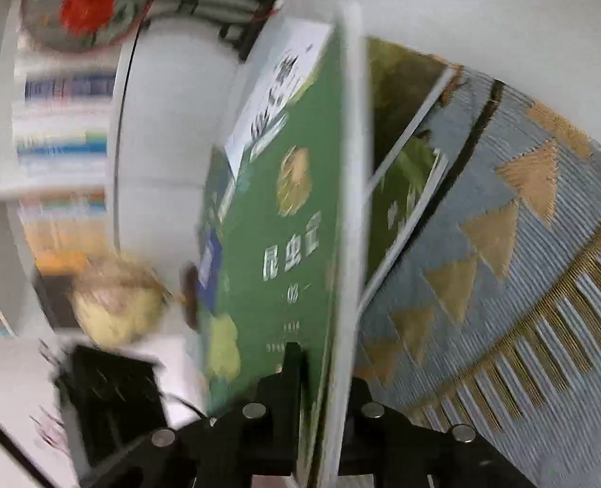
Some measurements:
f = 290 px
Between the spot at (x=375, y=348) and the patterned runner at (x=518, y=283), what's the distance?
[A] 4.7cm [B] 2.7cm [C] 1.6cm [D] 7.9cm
D
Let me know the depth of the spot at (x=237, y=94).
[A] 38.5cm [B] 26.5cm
A
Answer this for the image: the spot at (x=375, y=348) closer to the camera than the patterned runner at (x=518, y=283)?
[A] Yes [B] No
B
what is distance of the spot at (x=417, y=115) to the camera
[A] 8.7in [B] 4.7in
B
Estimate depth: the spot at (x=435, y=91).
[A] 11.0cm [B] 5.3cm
A
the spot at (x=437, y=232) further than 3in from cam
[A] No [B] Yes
B
